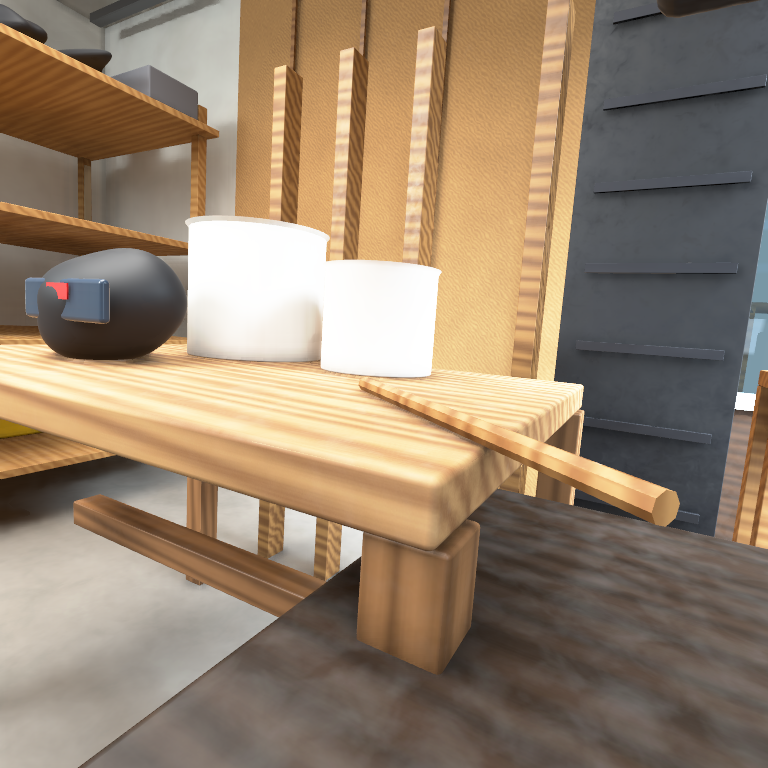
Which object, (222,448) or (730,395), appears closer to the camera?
(222,448)

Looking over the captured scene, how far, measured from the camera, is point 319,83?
100.00 inches

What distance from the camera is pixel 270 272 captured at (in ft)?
3.729

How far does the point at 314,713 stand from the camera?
0.328 m

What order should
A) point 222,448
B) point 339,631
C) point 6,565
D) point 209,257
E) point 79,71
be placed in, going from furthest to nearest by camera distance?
point 79,71
point 6,565
point 209,257
point 222,448
point 339,631

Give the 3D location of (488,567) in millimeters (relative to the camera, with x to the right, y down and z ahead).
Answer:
(121, 213, 549)

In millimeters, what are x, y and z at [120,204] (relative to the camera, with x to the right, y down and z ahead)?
(-1936, -1319, 3472)

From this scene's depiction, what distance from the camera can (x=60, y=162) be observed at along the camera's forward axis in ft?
10.690

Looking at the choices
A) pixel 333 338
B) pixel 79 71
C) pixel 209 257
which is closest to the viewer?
pixel 333 338

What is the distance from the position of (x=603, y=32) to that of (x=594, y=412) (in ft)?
3.295

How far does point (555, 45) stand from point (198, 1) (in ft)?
8.937

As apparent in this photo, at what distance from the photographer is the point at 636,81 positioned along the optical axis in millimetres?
1211

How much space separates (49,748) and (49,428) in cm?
97.1

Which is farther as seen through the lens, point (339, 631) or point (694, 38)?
point (694, 38)

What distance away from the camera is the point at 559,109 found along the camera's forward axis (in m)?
1.334

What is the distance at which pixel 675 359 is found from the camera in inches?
47.86

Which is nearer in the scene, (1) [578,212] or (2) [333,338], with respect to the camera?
(2) [333,338]

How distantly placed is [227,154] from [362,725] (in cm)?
322.9

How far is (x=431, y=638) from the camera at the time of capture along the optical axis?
0.372 m

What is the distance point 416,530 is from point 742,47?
142.2 centimetres

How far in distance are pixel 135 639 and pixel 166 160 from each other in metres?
2.969

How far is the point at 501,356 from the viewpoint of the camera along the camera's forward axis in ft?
7.137

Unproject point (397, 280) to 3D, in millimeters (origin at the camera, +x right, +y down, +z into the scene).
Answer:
(28, -212, 969)
